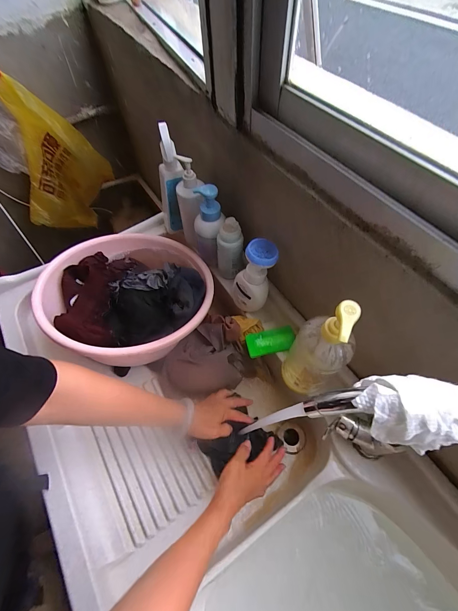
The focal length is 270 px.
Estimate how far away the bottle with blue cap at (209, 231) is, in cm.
64.2
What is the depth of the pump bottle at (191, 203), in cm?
66.8
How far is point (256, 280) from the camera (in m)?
0.55
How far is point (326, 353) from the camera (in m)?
0.40
